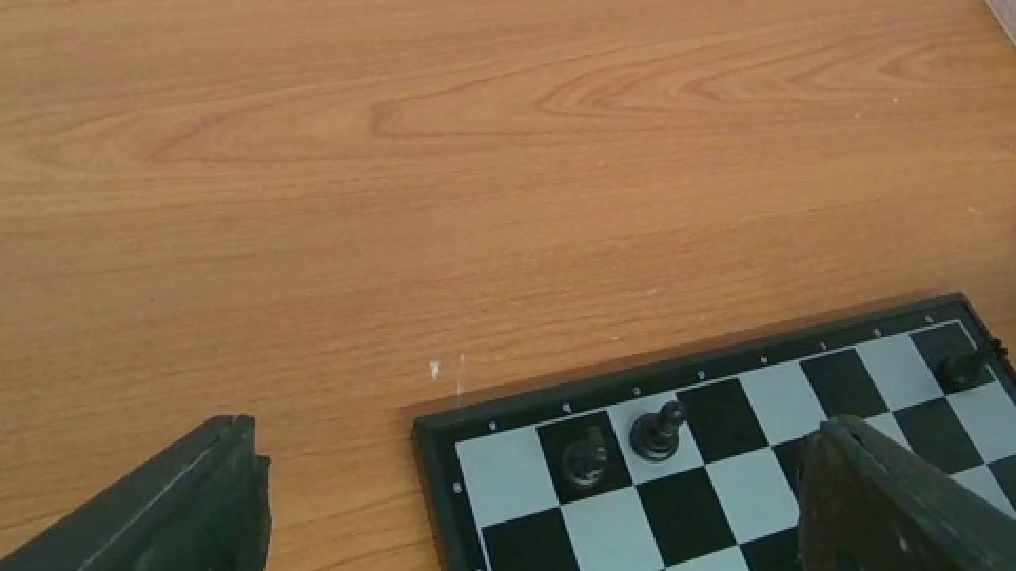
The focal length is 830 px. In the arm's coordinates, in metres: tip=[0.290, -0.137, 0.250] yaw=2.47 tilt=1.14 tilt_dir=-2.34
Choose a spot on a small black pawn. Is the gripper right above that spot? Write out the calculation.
Small black pawn: pixel (654, 437)
Where the gripper would land: below the image
Error right in the image ≈ 0.088 m
Error up in the image ≈ 0.093 m
Image right, in the arm's axes = (cos(yaw), sin(yaw)) = (cos(2.47), sin(2.47)) = (-0.783, 0.622)
Image up, in the arm's axes = (-sin(yaw), cos(yaw)) = (-0.622, -0.783)
Move = error right × image right + error up × image up = 0.088 × (-0.783, 0.622) + 0.093 × (-0.622, -0.783) = (-0.127, -0.018) m
Goal = tip + move = (0.290, -0.137) + (-0.127, -0.018) = (0.163, -0.155) m
Length of the move = √((-0.127)² + (-0.018)²) = 0.128 m
Lined up (within 0.02 m)? 0.128 ≥ 0.02, so no
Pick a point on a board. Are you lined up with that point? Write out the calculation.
Board: pixel (660, 569)
Where the gripper would land: below the image
Error right in the image ≈ 0.090 m
Error up in the image ≈ 0.047 m
Image right, in the arm's axes = (cos(yaw), sin(yaw)) = (cos(2.47), sin(2.47)) = (-0.783, 0.622)
Image up, in the arm's axes = (-sin(yaw), cos(yaw)) = (-0.622, -0.783)
Move = error right × image right + error up × image up = 0.090 × (-0.783, 0.622) + 0.047 × (-0.622, -0.783) = (-0.100, 0.019) m
Goal = tip + move = (0.290, -0.137) + (-0.100, 0.019) = (0.190, -0.118) m
Length of the move = √((-0.100)² + 0.019²) = 0.102 m
Lined up (within 0.02 m)? 0.102 ≥ 0.02, so no
